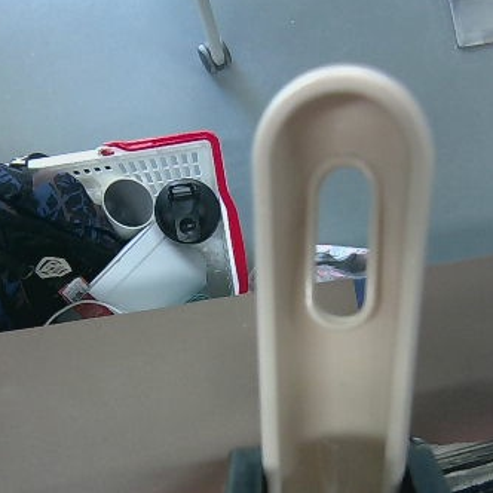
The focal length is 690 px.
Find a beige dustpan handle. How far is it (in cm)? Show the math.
Pixel: (336, 371)
Opposite edges: (260, 351), (413, 351)
Apparent span = 413 - 260 = 153 px
Actual span ~ 3.1 cm
Distance = focal length * actual span / apparent span = 690 * 3.1 / 153 = 14.0 cm
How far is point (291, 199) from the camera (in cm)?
13.2
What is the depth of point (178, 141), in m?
1.014
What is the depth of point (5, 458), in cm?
35.6
